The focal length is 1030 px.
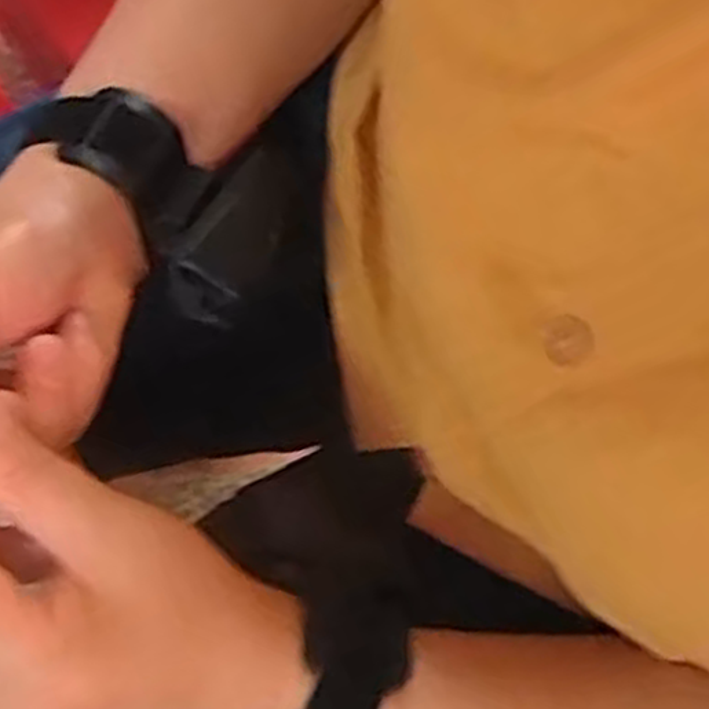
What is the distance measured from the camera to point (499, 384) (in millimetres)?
301

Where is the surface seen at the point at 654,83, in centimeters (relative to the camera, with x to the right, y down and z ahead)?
(6.6, -6.1, 25.4)

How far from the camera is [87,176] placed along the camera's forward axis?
340 millimetres

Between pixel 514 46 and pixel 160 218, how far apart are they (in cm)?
14.2

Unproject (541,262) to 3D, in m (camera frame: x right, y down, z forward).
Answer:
(0.047, -0.023, 0.286)

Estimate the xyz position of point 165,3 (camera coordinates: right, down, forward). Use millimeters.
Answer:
(-69, -125, 371)

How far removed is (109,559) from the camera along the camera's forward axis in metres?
0.279

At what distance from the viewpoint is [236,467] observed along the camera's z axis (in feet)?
1.742

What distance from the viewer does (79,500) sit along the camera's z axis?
280 millimetres

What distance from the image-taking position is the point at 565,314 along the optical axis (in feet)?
0.929

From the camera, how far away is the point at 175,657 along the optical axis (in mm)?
280

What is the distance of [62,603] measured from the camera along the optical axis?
26.4 centimetres

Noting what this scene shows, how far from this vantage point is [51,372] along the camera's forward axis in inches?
12.11
